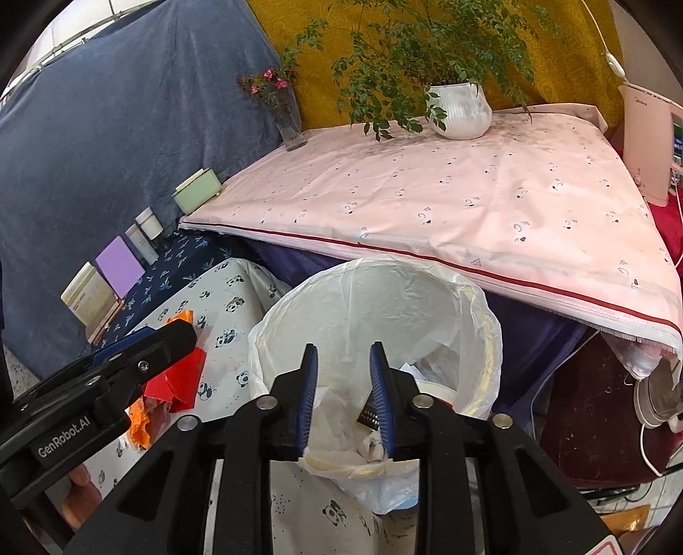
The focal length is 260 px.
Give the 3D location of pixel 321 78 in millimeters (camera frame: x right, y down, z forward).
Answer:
(-89, -835, 816)

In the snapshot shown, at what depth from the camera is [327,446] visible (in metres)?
0.257

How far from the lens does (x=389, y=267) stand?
32.0 centimetres

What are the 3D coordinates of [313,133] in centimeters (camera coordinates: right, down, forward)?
(-14.2, -72.0, 109.0)

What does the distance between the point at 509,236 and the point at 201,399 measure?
0.408 metres

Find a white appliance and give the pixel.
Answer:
(645,145)

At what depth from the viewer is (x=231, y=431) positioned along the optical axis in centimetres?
6.2

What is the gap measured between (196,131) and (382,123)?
33.54 inches

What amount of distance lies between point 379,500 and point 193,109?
132.3 centimetres

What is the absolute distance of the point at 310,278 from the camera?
13.09 inches

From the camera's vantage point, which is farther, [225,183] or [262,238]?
[225,183]

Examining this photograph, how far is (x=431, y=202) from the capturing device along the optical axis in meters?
0.344

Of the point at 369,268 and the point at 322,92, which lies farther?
the point at 322,92

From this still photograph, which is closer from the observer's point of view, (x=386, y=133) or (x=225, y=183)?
(x=386, y=133)

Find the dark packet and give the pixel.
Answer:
(372,412)

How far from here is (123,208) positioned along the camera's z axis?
0.775 meters

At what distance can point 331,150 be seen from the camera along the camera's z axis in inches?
29.75

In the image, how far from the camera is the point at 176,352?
108mm

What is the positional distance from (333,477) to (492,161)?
0.502 metres
